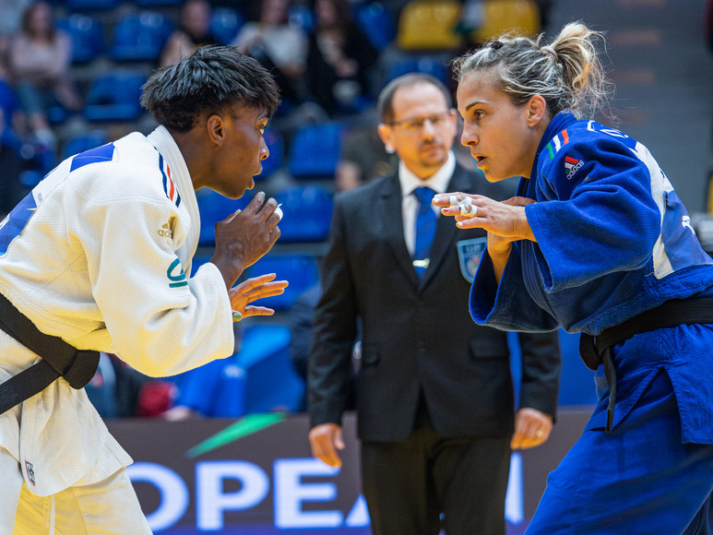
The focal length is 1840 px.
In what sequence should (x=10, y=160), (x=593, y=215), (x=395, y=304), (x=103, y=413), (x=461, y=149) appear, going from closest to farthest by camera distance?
(x=593, y=215) < (x=395, y=304) < (x=103, y=413) < (x=461, y=149) < (x=10, y=160)

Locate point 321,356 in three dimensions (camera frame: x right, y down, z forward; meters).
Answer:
(-0.15, 0.37, 7.66)

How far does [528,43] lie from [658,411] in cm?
133

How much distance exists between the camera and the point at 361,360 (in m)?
7.50

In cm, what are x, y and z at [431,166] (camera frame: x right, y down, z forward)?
(31, -41, 753)

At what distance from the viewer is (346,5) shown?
1861cm

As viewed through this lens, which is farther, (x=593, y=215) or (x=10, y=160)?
(x=10, y=160)

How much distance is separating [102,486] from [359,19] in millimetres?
15310

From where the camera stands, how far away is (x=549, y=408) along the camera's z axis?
7156 millimetres

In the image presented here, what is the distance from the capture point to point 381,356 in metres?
7.34

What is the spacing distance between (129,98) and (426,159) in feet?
41.5

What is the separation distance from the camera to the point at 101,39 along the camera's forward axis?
21431mm

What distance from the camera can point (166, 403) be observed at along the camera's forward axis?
11.7 metres

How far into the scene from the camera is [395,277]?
7313 mm

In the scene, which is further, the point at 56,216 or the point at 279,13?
the point at 279,13

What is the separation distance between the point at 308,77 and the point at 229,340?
13.7 m

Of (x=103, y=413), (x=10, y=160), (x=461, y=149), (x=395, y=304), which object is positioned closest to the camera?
(x=395, y=304)

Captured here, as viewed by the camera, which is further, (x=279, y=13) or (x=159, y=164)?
(x=279, y=13)

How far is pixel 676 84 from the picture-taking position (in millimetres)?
19695

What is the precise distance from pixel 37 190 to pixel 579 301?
60.1 inches

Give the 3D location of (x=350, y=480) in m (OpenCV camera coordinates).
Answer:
(-0.03, 1.08, 9.30)

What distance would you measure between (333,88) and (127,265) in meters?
14.0

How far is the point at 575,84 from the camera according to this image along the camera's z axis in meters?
5.55
